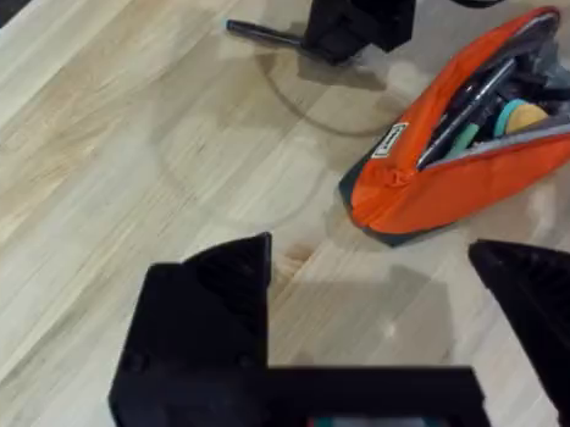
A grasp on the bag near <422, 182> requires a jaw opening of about 4.2 in.
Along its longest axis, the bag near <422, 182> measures 8.9 in.
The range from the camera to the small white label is 14.7 in.
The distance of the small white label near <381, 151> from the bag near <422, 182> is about 2.3 in.
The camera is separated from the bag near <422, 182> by 12.8 in.
